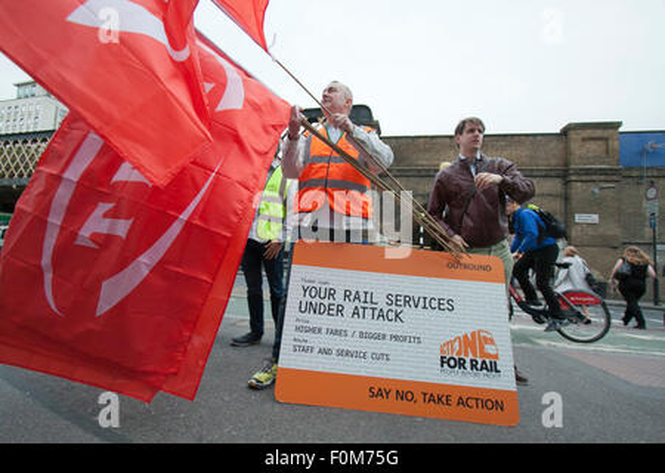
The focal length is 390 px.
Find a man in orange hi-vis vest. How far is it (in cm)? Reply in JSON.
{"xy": [328, 185], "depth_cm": 220.0}
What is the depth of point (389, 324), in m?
1.82
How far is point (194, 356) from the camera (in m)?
1.60
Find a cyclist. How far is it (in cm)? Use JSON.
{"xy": [534, 259], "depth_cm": 425.0}
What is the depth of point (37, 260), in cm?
162.0
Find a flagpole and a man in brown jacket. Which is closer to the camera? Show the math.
Flagpole: pixel (374, 178), depth ≈ 191.3 cm
Man in brown jacket: pixel (478, 197), depth ≈ 254.7 cm
Depths: 191.3 < 254.7
Closer: flagpole
